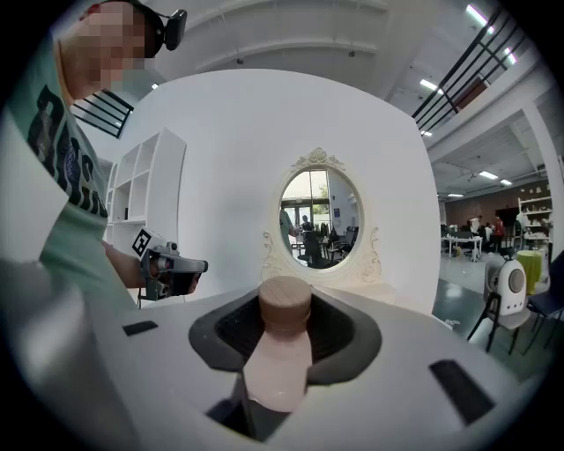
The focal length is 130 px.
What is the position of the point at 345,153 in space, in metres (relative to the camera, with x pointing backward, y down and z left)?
(-0.678, -0.401, -0.354)

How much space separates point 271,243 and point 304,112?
2.826ft

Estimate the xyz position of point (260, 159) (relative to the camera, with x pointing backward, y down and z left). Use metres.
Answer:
(-0.751, -0.382, 0.140)

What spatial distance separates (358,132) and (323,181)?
0.405 meters

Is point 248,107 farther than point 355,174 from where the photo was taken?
Yes

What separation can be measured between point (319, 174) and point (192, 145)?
101.1 centimetres

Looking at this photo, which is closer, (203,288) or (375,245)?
(375,245)

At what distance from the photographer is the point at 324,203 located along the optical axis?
726 mm

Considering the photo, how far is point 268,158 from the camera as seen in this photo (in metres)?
0.743

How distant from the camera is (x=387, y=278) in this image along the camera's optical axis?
61.7cm

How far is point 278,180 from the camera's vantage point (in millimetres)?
731

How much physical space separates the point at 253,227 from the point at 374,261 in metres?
0.705

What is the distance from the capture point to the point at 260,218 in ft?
2.407

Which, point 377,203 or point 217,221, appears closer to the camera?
point 377,203

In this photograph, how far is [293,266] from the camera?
0.697 metres

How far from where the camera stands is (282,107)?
74.4cm

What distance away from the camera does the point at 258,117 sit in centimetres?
76.7

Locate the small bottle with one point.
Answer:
(280, 352)
